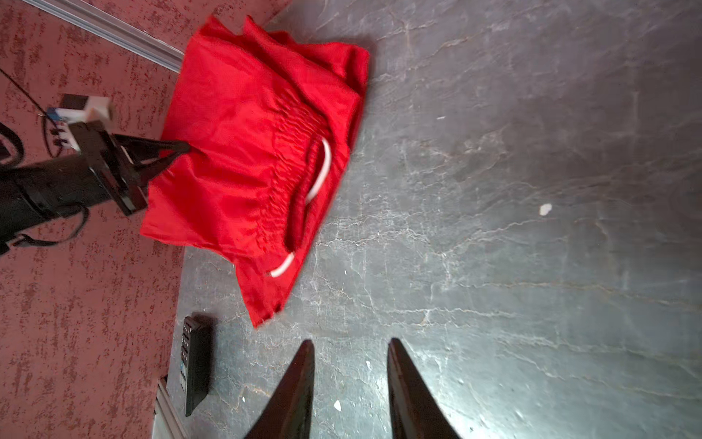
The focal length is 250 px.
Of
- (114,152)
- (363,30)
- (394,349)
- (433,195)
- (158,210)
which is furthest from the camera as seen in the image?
(158,210)

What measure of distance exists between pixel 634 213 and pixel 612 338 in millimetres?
63

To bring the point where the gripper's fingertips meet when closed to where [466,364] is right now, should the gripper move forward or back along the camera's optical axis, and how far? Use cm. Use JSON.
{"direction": "forward", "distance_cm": 7.9}

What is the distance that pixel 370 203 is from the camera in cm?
24.3

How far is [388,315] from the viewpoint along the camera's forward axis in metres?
0.217

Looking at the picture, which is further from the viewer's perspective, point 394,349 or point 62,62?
point 62,62

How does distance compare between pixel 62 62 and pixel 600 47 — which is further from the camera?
pixel 62 62

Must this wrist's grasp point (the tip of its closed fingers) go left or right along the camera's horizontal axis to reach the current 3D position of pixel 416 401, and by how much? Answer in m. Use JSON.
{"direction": "right", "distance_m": 0.019}

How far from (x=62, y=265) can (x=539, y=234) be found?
2.488 feet

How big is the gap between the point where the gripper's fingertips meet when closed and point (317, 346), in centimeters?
19.8

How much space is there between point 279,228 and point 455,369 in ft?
0.704

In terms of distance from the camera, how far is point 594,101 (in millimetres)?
144

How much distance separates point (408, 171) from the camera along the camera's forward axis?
21.8 centimetres

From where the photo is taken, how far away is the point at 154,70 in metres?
0.575

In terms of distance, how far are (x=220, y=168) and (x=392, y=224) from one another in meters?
0.252

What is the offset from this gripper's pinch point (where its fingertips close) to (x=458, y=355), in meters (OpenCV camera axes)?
(0.081, 0.045, 0.083)

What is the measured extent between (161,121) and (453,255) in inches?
27.85

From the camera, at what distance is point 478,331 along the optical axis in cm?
17.1

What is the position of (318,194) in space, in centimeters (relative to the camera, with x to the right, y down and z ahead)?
(-3.3, -2.1, 28.3)

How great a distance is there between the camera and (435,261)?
195 mm

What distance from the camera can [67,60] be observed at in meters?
0.473

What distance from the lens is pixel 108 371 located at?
0.539 metres

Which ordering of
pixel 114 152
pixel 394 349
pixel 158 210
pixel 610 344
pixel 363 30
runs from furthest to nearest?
pixel 158 210 → pixel 114 152 → pixel 363 30 → pixel 610 344 → pixel 394 349

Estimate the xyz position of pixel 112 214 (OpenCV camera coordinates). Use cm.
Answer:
(-50.7, 0.2, 53.2)

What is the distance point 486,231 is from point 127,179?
38.4 cm

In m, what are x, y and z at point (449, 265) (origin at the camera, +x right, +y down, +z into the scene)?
(0.078, 0.037, 0.188)
